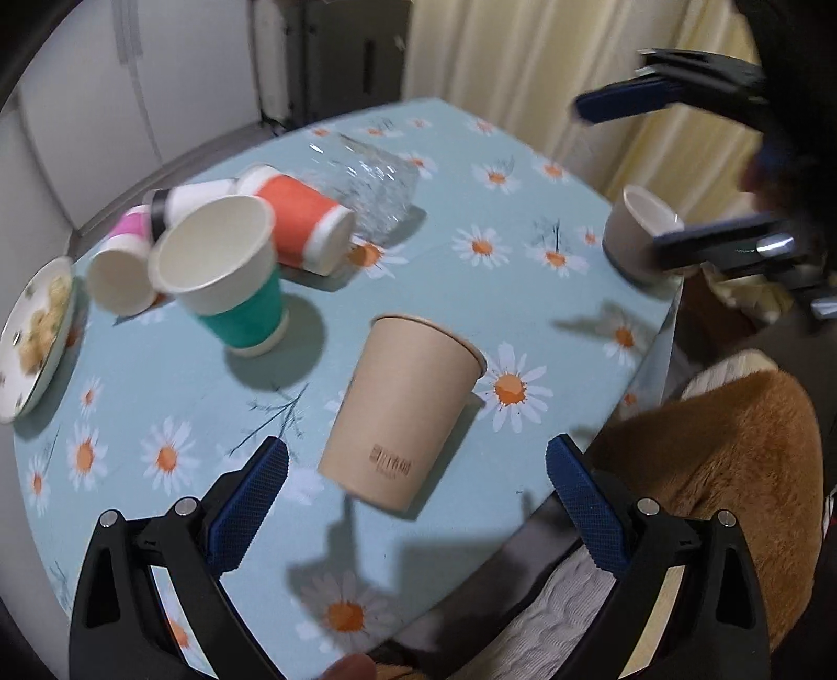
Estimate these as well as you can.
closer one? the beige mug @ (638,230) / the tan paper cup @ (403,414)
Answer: I'd say the tan paper cup.
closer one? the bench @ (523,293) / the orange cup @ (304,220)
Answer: I'd say the orange cup.
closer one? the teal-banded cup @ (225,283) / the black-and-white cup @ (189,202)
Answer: I'd say the teal-banded cup.
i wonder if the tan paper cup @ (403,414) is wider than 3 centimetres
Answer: yes
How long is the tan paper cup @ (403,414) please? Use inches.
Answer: Approximately 3.5 inches.
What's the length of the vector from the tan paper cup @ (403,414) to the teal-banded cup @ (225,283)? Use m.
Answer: It comes to 0.107 metres.
